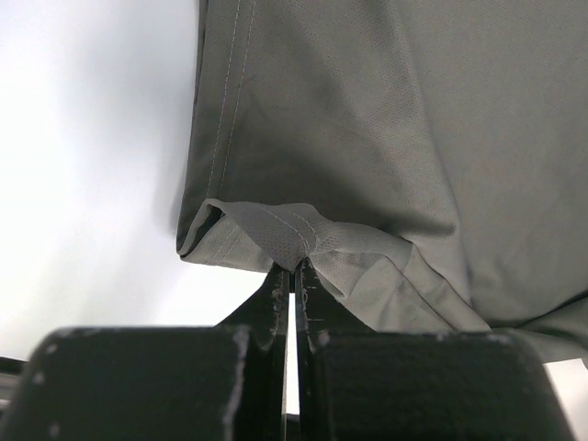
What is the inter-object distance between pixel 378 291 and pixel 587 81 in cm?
16.6

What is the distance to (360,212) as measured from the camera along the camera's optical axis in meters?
0.21

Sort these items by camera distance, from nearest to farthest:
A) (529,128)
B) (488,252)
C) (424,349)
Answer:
1. (424,349)
2. (529,128)
3. (488,252)

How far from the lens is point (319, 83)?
175mm

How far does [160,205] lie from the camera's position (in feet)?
0.65

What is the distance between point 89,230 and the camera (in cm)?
19.8

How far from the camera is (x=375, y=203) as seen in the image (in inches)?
8.24

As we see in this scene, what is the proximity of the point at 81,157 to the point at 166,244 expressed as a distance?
2.57 inches

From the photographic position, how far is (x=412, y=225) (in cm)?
21.7

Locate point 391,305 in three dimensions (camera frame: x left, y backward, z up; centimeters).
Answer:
(-6.6, -24.5, -5.6)

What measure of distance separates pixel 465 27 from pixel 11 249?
0.27 meters

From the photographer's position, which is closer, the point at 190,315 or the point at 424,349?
the point at 424,349

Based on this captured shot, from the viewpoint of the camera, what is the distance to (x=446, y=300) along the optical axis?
9.91 inches

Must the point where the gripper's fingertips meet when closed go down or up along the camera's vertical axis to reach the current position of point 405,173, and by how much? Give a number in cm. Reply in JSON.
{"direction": "up", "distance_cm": 4.6}

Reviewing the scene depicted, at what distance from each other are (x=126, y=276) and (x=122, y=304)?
0.02 m

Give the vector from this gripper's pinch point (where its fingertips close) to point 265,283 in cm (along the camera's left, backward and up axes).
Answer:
(0.8, 3.6, -0.1)

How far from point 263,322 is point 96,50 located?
14.9cm

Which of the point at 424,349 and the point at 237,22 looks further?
the point at 237,22

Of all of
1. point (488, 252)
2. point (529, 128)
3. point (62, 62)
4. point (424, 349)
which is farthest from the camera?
point (488, 252)

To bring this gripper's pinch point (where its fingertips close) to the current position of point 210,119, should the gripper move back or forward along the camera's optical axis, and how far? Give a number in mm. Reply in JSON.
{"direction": "forward", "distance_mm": 27}

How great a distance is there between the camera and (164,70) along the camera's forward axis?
0.17m

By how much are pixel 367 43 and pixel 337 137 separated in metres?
0.05

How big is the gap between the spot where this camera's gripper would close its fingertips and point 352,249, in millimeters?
57

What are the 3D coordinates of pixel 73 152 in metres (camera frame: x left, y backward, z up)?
(0.111, -0.176, 0.036)

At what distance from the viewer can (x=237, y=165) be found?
0.19 metres

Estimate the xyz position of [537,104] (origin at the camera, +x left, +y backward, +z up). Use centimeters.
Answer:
(-13.6, -19.7, 6.7)
